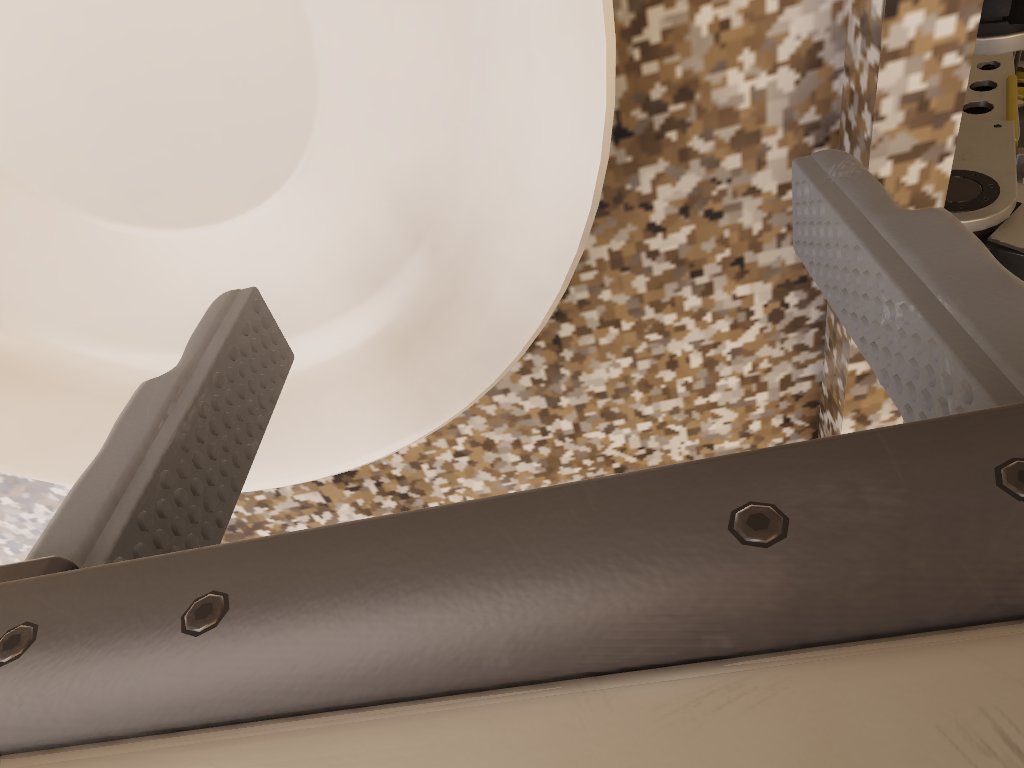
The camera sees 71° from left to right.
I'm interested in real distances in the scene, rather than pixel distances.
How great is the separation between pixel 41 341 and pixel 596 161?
16.9 centimetres

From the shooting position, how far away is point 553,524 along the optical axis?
64 millimetres

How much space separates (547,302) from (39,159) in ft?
0.44

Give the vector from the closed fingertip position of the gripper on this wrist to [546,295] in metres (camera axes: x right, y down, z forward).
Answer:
(0.006, 0.005, 0.011)

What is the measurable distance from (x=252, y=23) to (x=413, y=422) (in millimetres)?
102

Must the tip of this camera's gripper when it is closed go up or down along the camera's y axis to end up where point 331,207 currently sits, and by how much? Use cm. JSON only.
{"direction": "up", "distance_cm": 2.2}

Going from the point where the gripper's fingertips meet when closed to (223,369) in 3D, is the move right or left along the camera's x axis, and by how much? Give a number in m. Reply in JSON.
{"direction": "left", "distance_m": 0.056}

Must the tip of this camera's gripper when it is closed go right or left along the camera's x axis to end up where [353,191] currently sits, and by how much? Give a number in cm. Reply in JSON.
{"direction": "left", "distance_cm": 4.3}

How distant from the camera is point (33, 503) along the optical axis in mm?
290

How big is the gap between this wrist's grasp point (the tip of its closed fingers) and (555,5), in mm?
49

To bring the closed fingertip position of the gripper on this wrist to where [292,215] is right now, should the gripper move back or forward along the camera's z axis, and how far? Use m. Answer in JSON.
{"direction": "forward", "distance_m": 0.041}

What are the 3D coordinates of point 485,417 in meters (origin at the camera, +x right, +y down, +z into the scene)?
(-0.010, 0.012, 0.262)

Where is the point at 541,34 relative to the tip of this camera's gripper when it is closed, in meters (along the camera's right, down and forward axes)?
(0.004, -0.043, -0.012)

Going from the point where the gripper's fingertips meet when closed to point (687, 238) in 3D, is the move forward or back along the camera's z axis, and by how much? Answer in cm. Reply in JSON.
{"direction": "forward", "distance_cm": 6.1}

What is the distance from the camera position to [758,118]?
18.7 centimetres

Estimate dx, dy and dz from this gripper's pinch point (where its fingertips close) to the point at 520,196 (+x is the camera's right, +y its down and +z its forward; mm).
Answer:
(0, -19, 14)

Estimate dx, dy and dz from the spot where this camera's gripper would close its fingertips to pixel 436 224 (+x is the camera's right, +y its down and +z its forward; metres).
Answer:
(-0.021, -0.017, 0.035)

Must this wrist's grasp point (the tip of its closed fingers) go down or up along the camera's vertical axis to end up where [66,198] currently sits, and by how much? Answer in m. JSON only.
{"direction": "up", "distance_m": 0.024}

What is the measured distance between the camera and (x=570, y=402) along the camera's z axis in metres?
0.26

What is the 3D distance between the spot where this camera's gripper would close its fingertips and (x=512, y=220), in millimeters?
23
